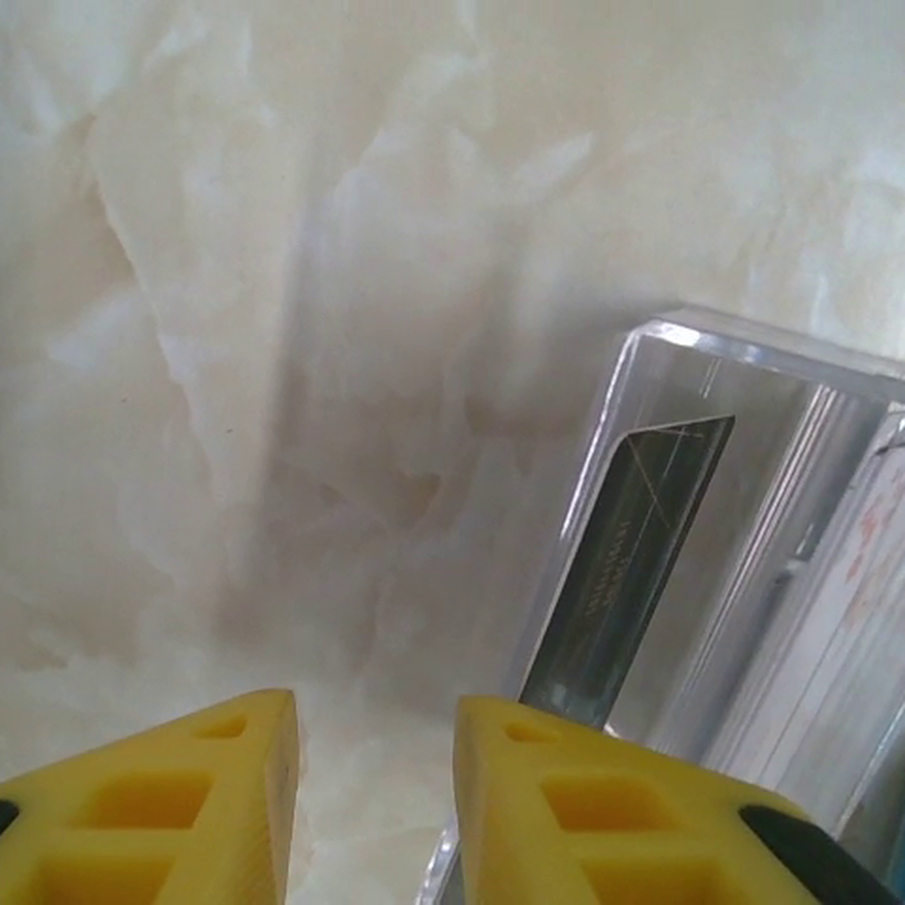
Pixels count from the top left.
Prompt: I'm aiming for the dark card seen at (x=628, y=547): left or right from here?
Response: Right

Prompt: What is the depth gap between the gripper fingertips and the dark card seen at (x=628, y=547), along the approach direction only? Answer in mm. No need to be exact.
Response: Approximately 61 millimeters

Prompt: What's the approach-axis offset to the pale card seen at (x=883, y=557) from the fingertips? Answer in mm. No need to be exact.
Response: Approximately 55 millimeters

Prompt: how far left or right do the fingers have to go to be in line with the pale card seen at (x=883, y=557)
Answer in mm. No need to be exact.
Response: Right: 102 millimeters

